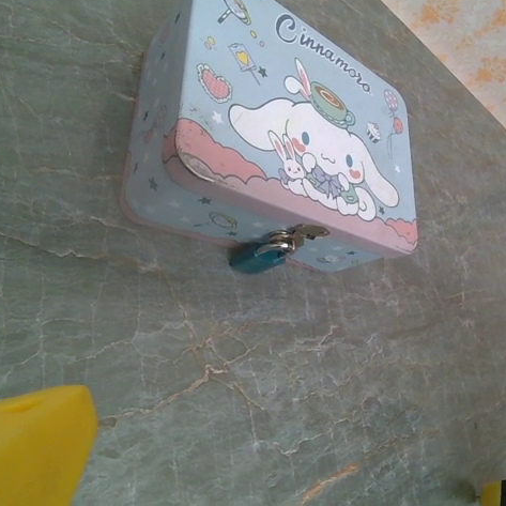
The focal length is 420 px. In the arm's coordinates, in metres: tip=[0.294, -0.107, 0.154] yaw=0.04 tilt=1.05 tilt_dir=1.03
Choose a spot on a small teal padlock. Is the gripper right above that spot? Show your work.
Small teal padlock: at (258, 257)
Going straight down, the gripper lands at: (90, 407)
Gap right in the picture: about 0.074 m
Gap up in the picture: about 0.084 m
Picture right, in the arm's axes = (cos(yaw), sin(yaw)) = (cos(0.04), sin(0.04)) = (0.999, 0.040)
Picture up, in the arm's axes = (-sin(yaw), cos(yaw)) = (-0.040, 0.999)
Move = gap right * picture right + gap up * picture up = 0.074 * (0.999, 0.040) + 0.084 * (-0.040, 0.999) = (0.071, 0.087) m
Goal = tip + move = (0.294, -0.107) + (0.071, 0.087) = (0.365, -0.020) m
Length of the move = sqrt(0.071^2 + 0.087^2) = 0.112 m
Lined up (within 0.02 m)? 0.112 >= 0.02, so no
